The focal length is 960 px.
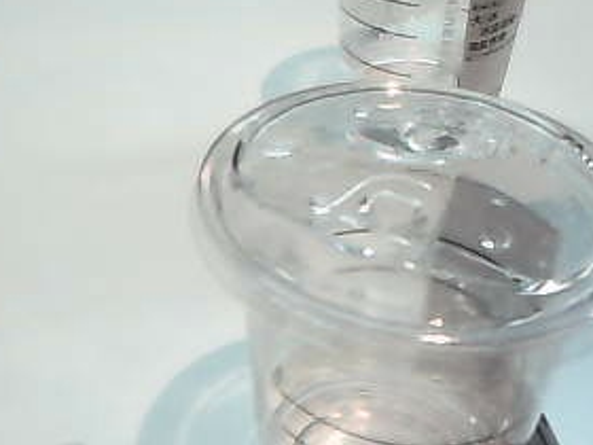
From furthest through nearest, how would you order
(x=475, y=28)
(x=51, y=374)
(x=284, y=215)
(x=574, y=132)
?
(x=574, y=132)
(x=475, y=28)
(x=51, y=374)
(x=284, y=215)

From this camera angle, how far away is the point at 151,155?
16.22 inches

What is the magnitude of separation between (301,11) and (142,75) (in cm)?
11.3

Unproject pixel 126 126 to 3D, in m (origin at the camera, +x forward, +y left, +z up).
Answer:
(0.430, 0.077, 0.043)

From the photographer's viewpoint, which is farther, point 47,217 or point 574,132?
point 574,132

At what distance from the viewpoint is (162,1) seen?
0.539 m

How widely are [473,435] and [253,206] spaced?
68mm

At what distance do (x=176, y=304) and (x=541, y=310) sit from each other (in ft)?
0.541

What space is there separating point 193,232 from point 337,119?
0.499 ft

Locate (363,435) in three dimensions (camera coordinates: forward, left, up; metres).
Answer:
(0.218, -0.014, -0.045)

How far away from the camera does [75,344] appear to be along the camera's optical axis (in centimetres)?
32.2

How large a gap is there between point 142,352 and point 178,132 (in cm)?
13.6

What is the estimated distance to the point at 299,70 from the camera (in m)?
0.480

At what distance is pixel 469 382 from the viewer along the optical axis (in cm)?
20.4

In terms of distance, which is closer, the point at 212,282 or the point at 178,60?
the point at 212,282

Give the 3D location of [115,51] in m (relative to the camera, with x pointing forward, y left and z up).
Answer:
(0.486, 0.093, 0.088)

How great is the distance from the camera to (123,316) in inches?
13.13

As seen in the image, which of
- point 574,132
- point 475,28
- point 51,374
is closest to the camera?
point 51,374

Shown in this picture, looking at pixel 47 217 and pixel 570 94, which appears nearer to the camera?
pixel 47 217

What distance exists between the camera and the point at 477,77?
0.388 meters

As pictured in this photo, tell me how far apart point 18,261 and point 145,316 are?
5.7 cm

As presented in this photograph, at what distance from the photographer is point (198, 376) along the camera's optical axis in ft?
1.032

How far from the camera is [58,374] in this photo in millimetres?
311
